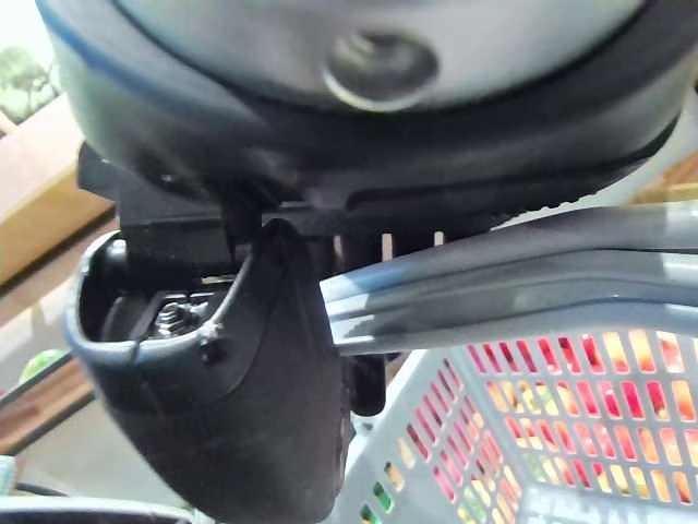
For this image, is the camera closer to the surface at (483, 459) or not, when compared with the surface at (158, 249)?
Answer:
no
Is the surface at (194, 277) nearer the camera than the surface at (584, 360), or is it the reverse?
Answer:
surface at (194, 277)
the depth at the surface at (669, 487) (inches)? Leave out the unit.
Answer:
9.1
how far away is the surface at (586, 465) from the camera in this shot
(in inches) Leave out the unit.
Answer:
9.9
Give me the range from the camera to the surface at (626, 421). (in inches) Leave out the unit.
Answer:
9.2
